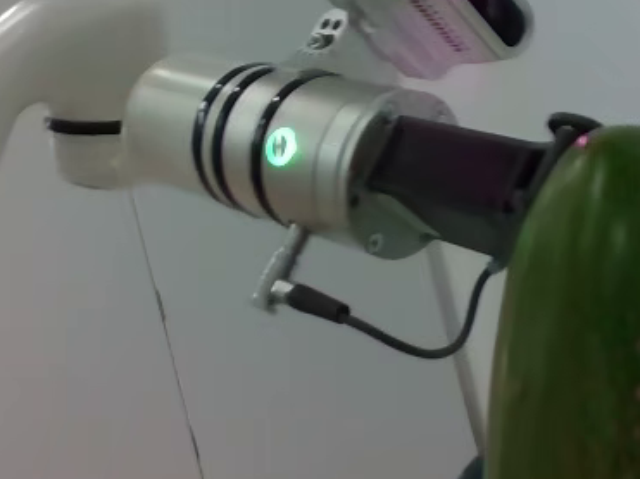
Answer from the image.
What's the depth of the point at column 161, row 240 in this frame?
That's 147.4 cm.
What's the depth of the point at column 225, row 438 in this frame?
That's 150.1 cm.
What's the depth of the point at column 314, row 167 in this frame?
That's 33.8 cm.
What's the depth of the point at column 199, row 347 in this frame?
That's 148.9 cm.
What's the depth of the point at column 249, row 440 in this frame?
That's 150.3 cm.
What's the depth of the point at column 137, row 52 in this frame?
That's 44.4 cm.
